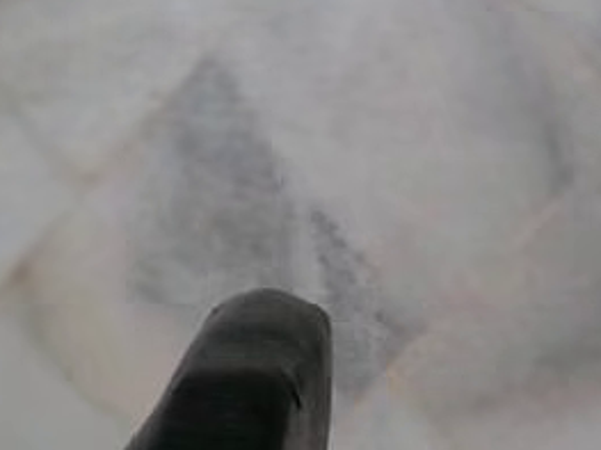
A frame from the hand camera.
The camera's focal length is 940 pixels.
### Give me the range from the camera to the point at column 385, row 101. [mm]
Roughly 620 mm from the viewpoint.

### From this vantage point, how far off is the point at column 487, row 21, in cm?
That's 59.8 cm.

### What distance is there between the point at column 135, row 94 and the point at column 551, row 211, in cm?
29.6 cm or so.

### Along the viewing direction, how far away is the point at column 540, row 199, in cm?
It's 59.6 cm away.

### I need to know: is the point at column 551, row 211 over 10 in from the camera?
yes

